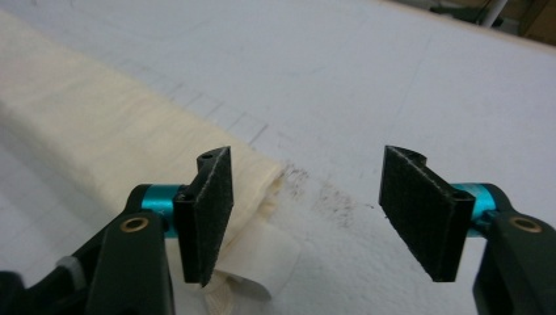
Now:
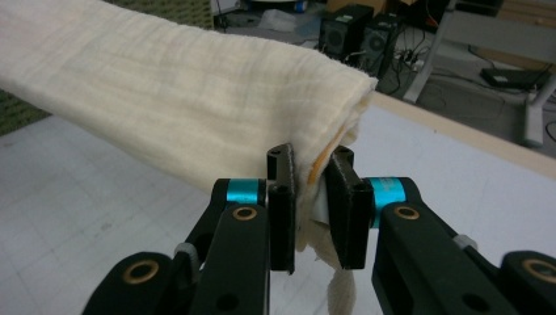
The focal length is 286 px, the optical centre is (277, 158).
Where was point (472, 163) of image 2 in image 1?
[416, 26]
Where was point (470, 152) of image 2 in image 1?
[413, 19]
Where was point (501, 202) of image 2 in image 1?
[442, 54]
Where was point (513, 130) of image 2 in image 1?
hidden
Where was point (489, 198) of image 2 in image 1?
[431, 51]
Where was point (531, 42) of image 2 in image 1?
out of view
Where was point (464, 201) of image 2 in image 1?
[408, 54]
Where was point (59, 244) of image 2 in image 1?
out of view
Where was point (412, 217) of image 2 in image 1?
on the gripper
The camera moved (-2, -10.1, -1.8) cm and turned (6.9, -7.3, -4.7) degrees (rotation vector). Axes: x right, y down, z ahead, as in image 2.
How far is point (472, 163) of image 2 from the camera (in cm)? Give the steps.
Match in image 1: (416, 26)
Lens distortion: small
Corrected for the turn = (416, 26) rotated by (-6.9, 7.3, 4.7) degrees = (466, 71)
Disparity in y = 71 - 163 = -92 px
Pixels from centre = 71 - 158 = -87 px
Depth = (focal length * move down - pixels from centre * move ahead) / disparity = (286 * (-10.1) - (-87) * (-1.8)) / (-92) = (-2888.6 - 156.6) / (-92) = -3045.2 / (-92) = 33.1 cm
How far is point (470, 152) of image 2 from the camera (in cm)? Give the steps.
Match in image 1: (413, 19)
Lens distortion: small
Corrected for the turn = (413, 19) rotated by (-6.9, 7.3, 4.7) degrees = (463, 64)
Disparity in y = 64 - 152 = -88 px
Pixels from centre = 64 - 158 = -94 px
Depth = (focal length * move down - pixels from centre * move ahead) / disparity = (286 * (-10.1) - (-94) * (-1.8)) / (-88) = (-2888.6 - 169.2) / (-88) = -3057.8 / (-88) = 34.7 cm
